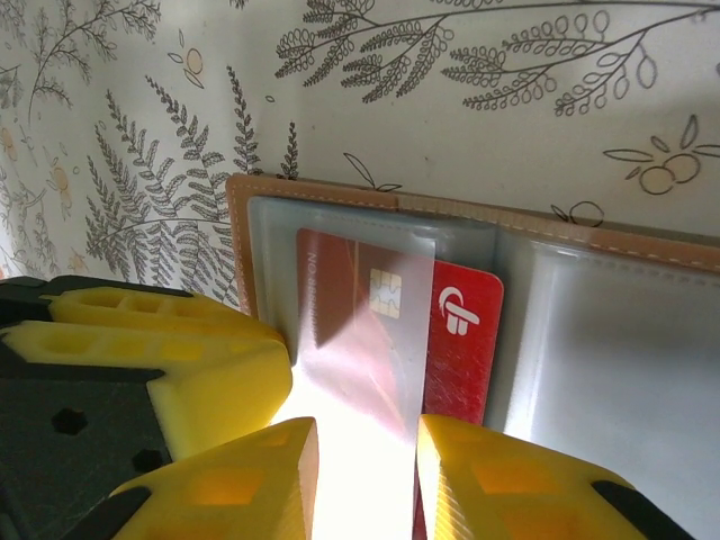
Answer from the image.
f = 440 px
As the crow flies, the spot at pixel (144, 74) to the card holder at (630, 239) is 6 inches.
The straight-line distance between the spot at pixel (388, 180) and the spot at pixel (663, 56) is 2 inches.
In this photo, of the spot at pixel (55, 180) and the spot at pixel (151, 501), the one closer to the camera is the spot at pixel (151, 501).
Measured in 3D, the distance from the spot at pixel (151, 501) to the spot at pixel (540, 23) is 4 inches.
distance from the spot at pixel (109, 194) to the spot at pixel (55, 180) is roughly 2 inches
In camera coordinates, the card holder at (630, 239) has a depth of 3 inches.
